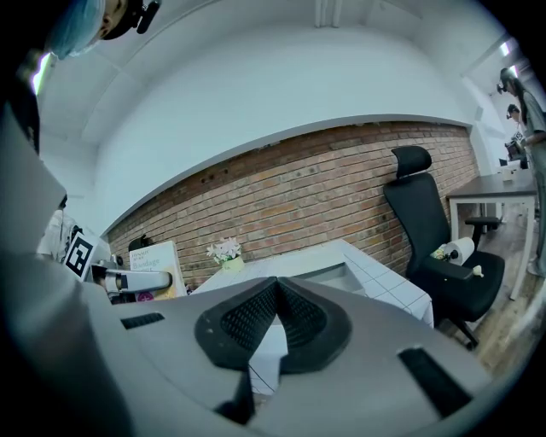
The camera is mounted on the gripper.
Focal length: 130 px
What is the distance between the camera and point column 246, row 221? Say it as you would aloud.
Thirty-two inches.

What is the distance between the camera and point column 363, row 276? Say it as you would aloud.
Thirteen inches.

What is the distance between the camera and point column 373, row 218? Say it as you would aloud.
Twenty-eight inches.

